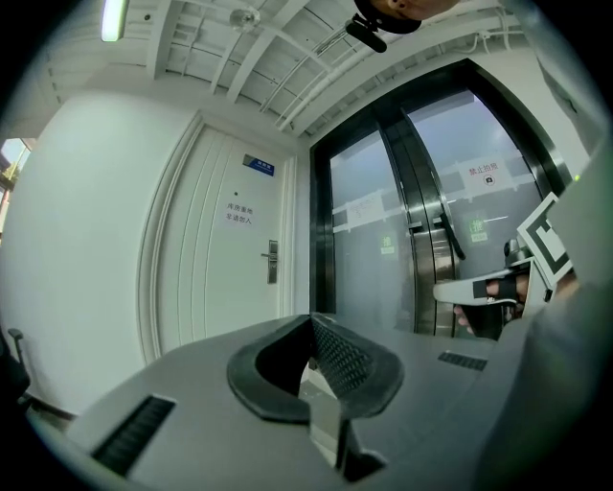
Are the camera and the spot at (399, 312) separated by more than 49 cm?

yes

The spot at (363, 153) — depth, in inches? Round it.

45 in

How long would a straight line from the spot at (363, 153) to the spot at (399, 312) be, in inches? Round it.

52 in

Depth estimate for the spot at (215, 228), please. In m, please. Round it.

0.85 m

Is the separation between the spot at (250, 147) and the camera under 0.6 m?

no

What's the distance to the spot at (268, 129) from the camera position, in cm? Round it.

121 cm

